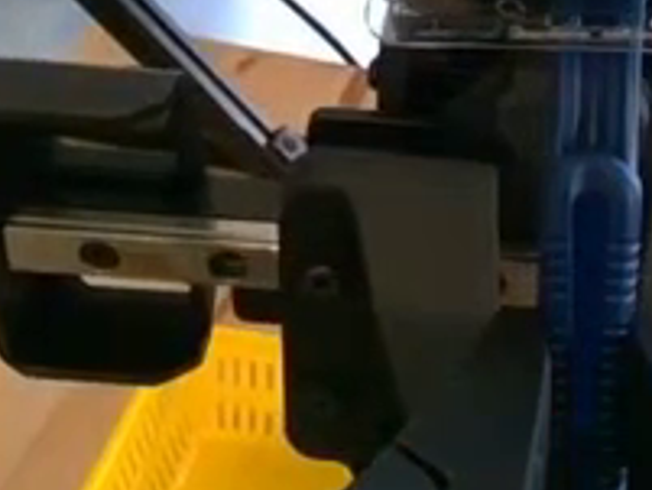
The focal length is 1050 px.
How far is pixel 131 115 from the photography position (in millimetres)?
158

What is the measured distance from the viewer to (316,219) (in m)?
0.15

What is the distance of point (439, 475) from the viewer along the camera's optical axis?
70mm

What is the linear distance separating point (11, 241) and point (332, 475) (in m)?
0.31

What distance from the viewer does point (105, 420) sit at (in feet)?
1.61

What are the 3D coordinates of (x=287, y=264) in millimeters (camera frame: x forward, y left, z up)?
(154, 5, -3)

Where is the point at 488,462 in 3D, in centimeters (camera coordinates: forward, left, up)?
(7.1, -1.1, -1.5)

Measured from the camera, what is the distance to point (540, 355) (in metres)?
0.09

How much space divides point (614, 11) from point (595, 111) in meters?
0.01

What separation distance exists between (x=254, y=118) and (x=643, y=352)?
0.46m

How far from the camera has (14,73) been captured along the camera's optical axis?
16.6 cm

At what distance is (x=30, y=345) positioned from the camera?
0.616 feet

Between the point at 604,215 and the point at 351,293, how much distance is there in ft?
0.19

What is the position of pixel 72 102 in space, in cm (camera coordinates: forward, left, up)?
(16.0, 3.6, 2.1)

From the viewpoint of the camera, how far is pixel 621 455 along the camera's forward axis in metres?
0.10

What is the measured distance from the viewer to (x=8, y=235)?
0.568 ft
